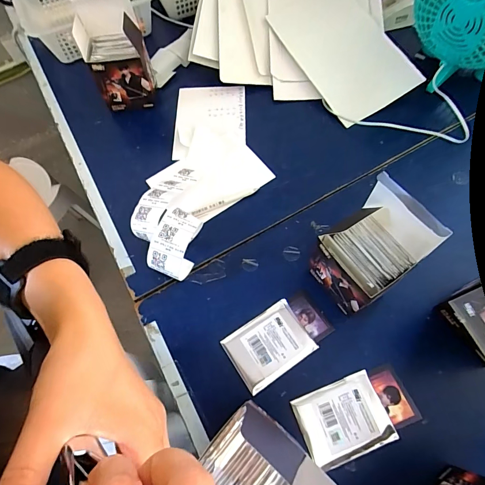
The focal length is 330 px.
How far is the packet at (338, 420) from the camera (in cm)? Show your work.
Edge pixels: (303, 439), (382, 403)
True size ≈ 10.4 cm
Size in pixels = √((382 - 303)² + (439 - 403)²) = 87 px
Distance from the camera = focal length × true size / size in pixels = 330 × 10.4 / 87 = 39.4 cm
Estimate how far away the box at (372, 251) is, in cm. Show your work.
Edge pixels: (417, 201), (329, 292)
True size ≈ 15.4 cm
Size in pixels = √((417 - 329)² + (292 - 201)²) = 127 px
Distance from the camera = focal length × true size / size in pixels = 330 × 15.4 / 127 = 40.0 cm
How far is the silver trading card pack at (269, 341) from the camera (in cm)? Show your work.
Edge pixels: (236, 369), (300, 324)
True size ≈ 10.6 cm
Size in pixels = √((300 - 236)² + (369 - 324)²) = 78 px
Distance from the camera = focal length × true size / size in pixels = 330 × 10.6 / 78 = 44.8 cm
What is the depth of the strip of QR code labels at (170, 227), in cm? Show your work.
Edge pixels: (182, 160), (157, 271)
True size ≈ 17.3 cm
Size in pixels = √((182 - 157)² + (271 - 160)²) = 114 px
Distance from the camera = focal length × true size / size in pixels = 330 × 17.3 / 114 = 50.1 cm
